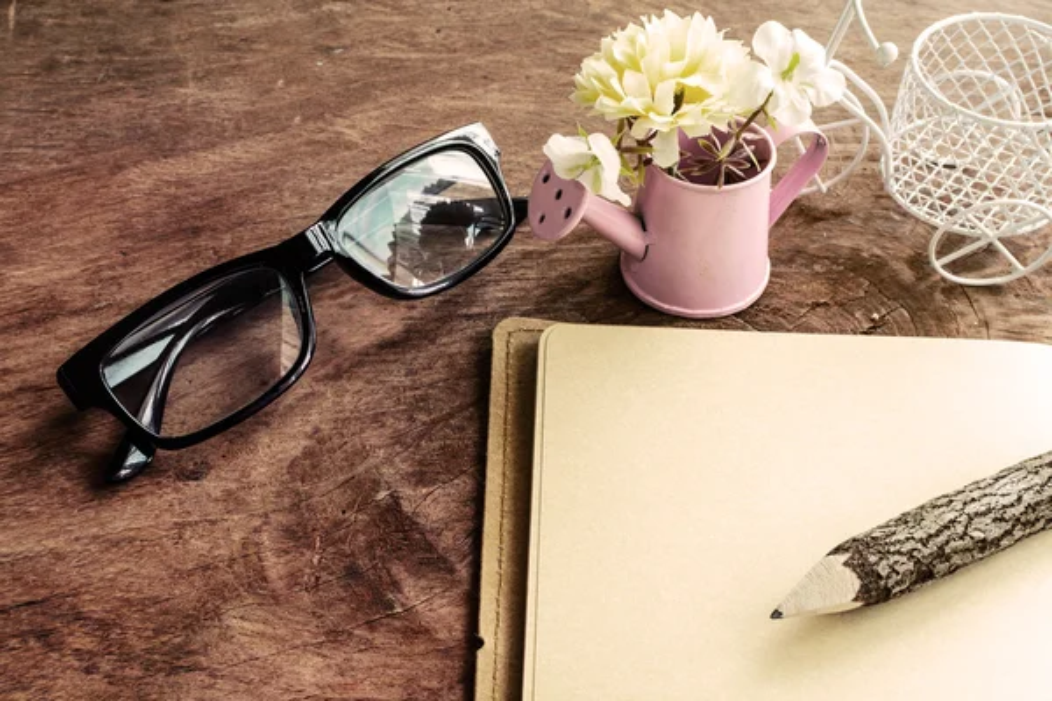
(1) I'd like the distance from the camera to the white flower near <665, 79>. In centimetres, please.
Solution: 42.1
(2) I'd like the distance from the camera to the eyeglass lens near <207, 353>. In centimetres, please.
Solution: 46.6
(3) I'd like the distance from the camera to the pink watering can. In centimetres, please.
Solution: 45.3
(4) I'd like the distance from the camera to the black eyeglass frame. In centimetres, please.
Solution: 46.8
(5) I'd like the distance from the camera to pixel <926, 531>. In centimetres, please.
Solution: 40.5
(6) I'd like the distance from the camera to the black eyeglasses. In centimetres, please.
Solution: 47.2
